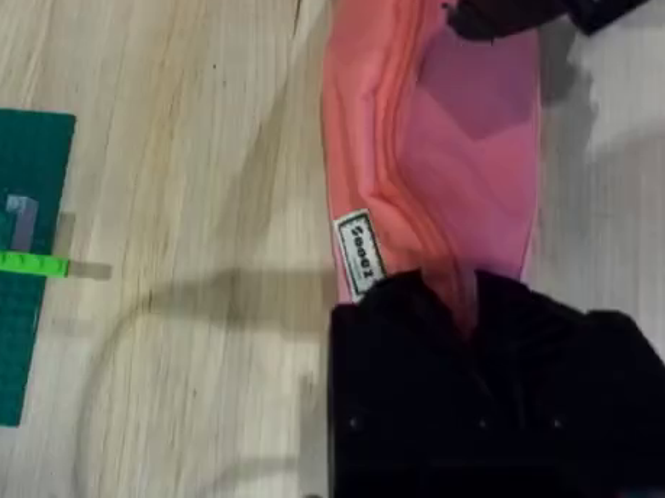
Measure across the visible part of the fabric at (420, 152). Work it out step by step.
Real span ≈ 8.5 cm
Edges: (326, 152), (538, 152)
Span in pixels = 538 - 326 = 212 px
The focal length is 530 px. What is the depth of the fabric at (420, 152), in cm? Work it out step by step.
Distance = focal length · real span / span in pixels = 530 · 8.5 / 212 = 21.2 cm
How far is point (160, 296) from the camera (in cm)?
26.6
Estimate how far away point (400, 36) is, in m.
0.197
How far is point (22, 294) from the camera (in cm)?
26.6
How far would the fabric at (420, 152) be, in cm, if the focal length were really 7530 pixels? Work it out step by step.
Distance = focal length · real span / span in pixels = 7530 · 8.5 / 212 = 301.9 cm
